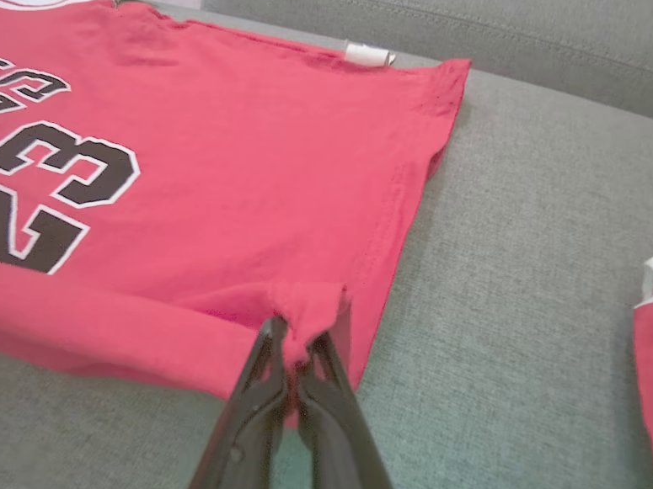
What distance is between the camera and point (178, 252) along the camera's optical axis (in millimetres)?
179

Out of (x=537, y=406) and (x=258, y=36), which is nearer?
(x=537, y=406)

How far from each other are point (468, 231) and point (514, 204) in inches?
1.30

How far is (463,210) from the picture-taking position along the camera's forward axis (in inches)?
8.52

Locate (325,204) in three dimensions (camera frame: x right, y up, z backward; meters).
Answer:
(-0.001, 0.019, -0.202)

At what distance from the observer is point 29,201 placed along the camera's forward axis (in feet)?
0.620

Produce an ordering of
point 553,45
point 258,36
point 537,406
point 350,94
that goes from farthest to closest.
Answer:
point 553,45, point 258,36, point 350,94, point 537,406

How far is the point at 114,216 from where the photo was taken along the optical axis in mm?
188

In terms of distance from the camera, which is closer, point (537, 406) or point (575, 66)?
point (537, 406)

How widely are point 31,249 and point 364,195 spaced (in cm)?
15.5

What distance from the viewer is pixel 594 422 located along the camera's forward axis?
16.1cm

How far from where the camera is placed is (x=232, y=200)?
0.199 m

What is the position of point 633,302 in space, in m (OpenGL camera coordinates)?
(0.138, -0.027, -0.196)

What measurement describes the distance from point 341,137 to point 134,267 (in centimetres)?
12.6

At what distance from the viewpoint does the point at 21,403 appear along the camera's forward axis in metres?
0.145

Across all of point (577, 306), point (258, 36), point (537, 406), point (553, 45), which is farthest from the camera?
point (553, 45)

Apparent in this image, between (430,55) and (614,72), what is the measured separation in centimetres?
16.0

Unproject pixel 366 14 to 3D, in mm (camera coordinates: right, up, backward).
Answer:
(37, 220, -432)

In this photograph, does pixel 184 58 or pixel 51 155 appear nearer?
pixel 51 155

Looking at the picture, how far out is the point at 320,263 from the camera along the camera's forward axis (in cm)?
18.1

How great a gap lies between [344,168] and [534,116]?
0.143 meters

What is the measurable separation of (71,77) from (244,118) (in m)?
0.113

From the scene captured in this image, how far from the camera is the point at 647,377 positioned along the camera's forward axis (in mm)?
157
